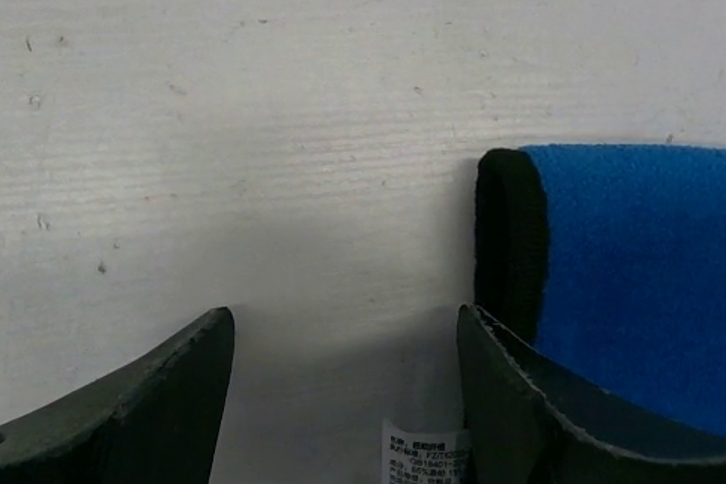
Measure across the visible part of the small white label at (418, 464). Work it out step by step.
Real span: about 2.3 cm
Endpoints: (380, 464), (464, 466)
Span in the image = sqrt((464 - 380)^2 + (466 - 464)^2) = 84 px
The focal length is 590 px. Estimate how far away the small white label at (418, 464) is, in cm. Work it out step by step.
Distance from the camera = focal length * real span / span in the image = 590 * 2.3 / 84 = 16.2 cm
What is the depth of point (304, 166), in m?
0.155
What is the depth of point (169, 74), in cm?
15.0
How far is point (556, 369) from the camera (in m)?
0.102
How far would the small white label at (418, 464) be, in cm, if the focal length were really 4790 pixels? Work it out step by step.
Distance from the camera = focal length * real span / span in the image = 4790 * 2.3 / 84 = 131.2 cm
